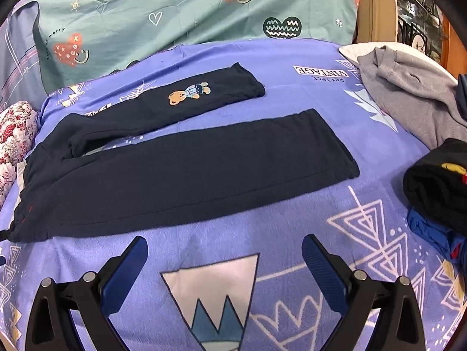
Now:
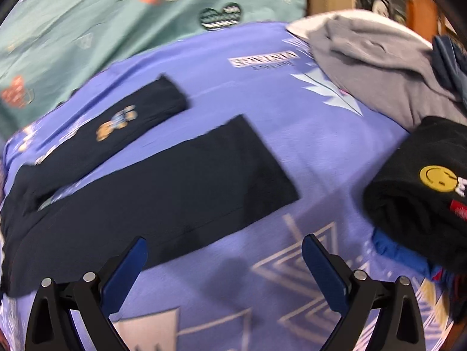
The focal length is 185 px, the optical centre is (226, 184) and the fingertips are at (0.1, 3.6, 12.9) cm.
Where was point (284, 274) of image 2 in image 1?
[350, 229]
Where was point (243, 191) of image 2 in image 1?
[318, 162]
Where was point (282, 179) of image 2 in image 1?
[348, 158]
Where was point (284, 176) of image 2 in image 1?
[350, 157]
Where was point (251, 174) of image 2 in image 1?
[325, 151]
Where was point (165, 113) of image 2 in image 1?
[244, 94]
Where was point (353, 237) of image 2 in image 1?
[395, 213]
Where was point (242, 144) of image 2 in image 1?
[316, 129]
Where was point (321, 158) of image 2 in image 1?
[369, 154]
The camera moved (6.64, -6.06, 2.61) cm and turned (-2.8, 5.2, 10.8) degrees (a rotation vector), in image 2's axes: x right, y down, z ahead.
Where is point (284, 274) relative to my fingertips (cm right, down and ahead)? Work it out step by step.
In image 1: (350, 229)
Lens distortion: large, but it has little effect on this depth
With the camera's turn undone = (350, 229) rotated by (2.8, -5.2, -10.8) degrees = (331, 196)
Disparity in y = 196 - 274 = -78 px
Pixels from centre = 196 - 184 = 12 px
Depth = (focal length * move down - pixels from centre * move ahead) / disparity = (185 * (-6.06) - 12 * 2.61) / (-78) = (-1121.1 - 31.32) / (-78) = -1152.42 / (-78) = 14.8 cm
Right of the camera: about 5.2 cm
Down from the camera: about 8.2 cm
From the fingertips = (right, down, depth) - fingertips = (5.2, 8.2, 14.8) - (0.1, 3.6, 12.9) = (5.1, 4.6, 1.9) cm
Between the fingers? no
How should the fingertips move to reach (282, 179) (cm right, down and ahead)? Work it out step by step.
In image 1: (348, 158)
Lens distortion: too large to triangulate
Depth by eye: about 17.2 cm
Right of the camera = (x - centre x) * depth / focal length = (282 - 226) * 17.2 / 185 = 5.2 cm
Down from the camera = (y - centre y) * depth / focal length = (179 - 184) * 17.2 / 185 = -0.5 cm
From the fingertips = (right, down, depth) - fingertips = (5.2, -0.5, 17.2) - (0.1, 3.6, 12.9) = (5.1, -4.1, 4.3) cm
Between the fingers? no
